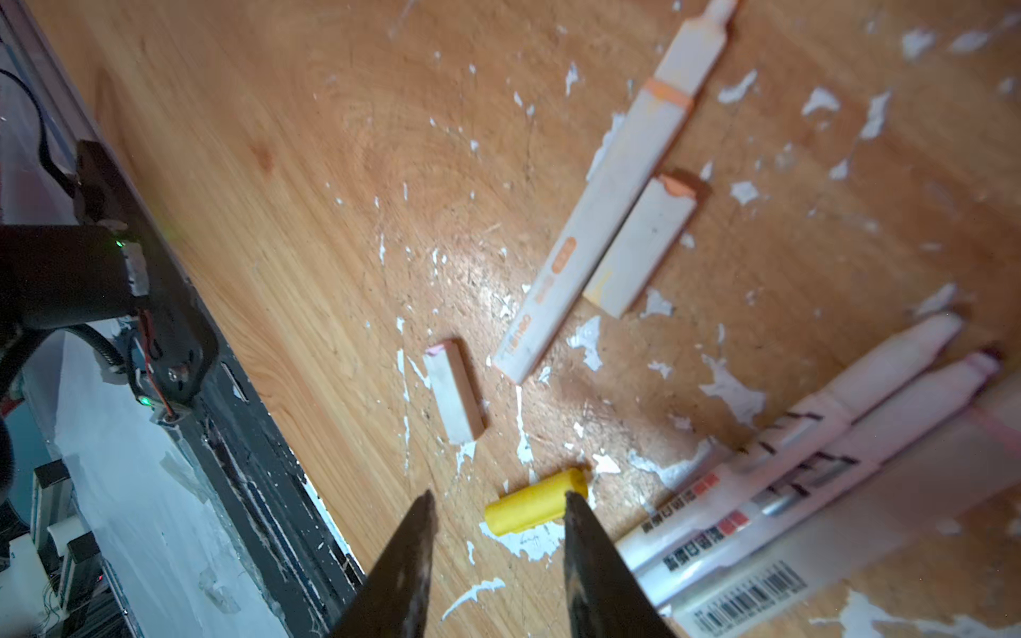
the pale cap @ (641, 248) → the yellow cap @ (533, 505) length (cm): 9.5
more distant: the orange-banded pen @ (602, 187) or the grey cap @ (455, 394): grey cap
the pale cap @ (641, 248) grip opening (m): 0.014
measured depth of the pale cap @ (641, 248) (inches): 4.0
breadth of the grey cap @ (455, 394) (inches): 0.6
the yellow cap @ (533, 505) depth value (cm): 13.4
